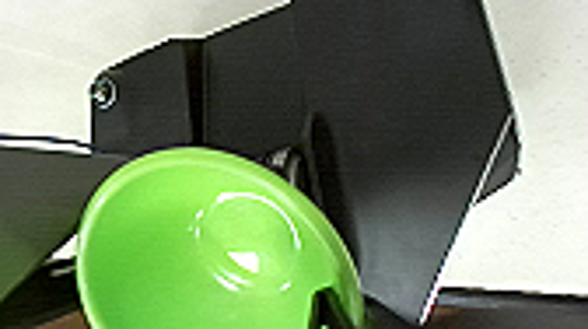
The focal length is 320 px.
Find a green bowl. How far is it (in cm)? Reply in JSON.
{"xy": [218, 239], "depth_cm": 16.8}
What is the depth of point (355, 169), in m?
0.39
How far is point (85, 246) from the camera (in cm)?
14.4
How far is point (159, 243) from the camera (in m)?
0.16
